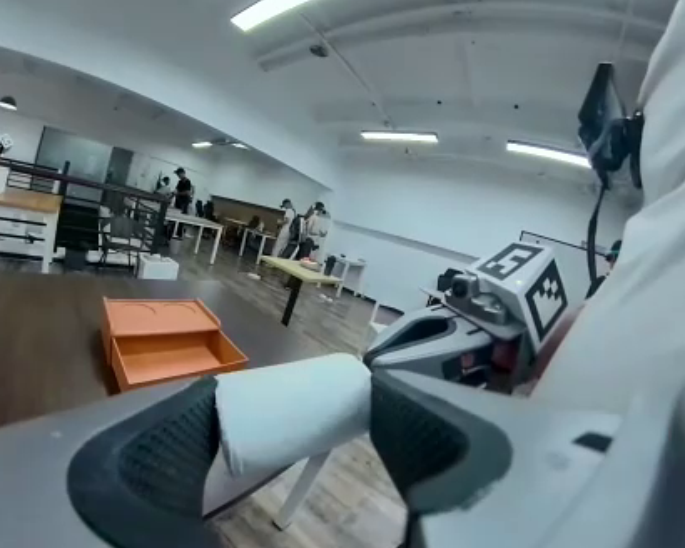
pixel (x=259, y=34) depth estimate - 246.9 cm
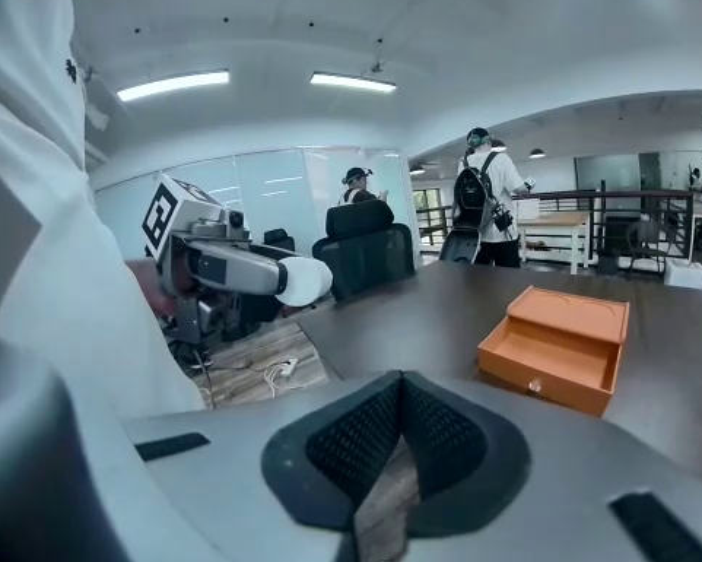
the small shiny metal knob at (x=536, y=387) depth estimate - 26.9 cm
